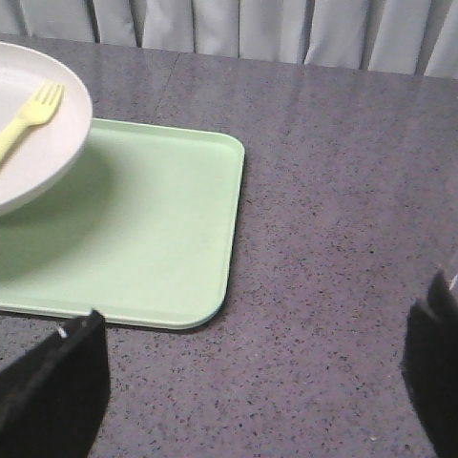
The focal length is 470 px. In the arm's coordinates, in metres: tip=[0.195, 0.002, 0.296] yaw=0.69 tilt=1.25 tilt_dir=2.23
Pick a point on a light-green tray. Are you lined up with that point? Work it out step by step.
Light-green tray: pixel (127, 240)
Going straight down, the gripper lands: below the image
Error right in the image ~ -0.092 m
Error up in the image ~ 0.229 m
Image right, in the arm's axes = (cos(yaw), sin(yaw)) = (cos(0.69), sin(0.69)) = (0.771, 0.637)
Image up, in the arm's axes = (-sin(yaw), cos(yaw)) = (-0.637, 0.771)
Move = error right * image right + error up * image up = -0.092 * (0.771, 0.637) + 0.229 * (-0.637, 0.771) = (-0.217, 0.118) m
Goal = tip + move = (0.195, 0.002) + (-0.217, 0.118) = (-0.022, 0.120) m
Distance to move = sqrt((-0.217)**2 + 0.118**2) = 0.247 m
Lined up (within 0.02 m)? 0.247 >= 0.02, so no
